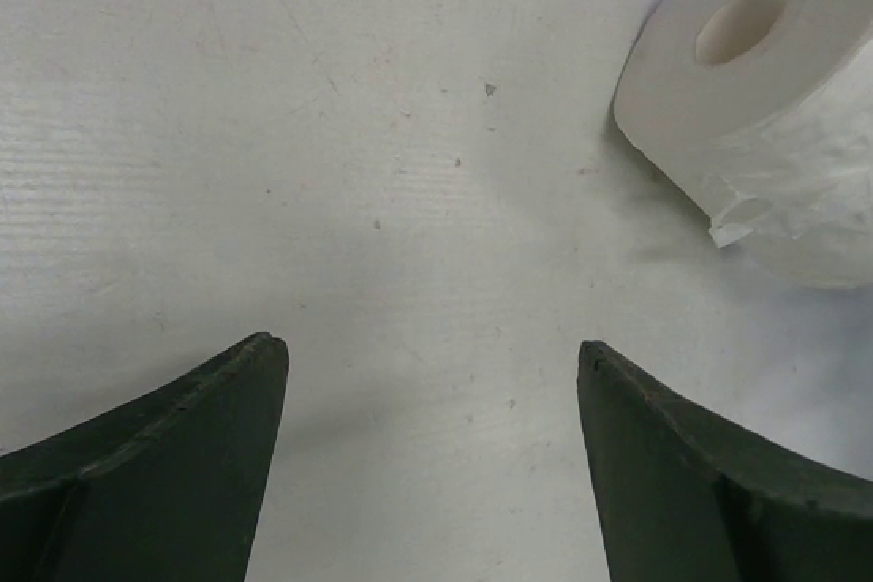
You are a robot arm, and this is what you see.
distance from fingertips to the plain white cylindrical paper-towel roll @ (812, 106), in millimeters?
148
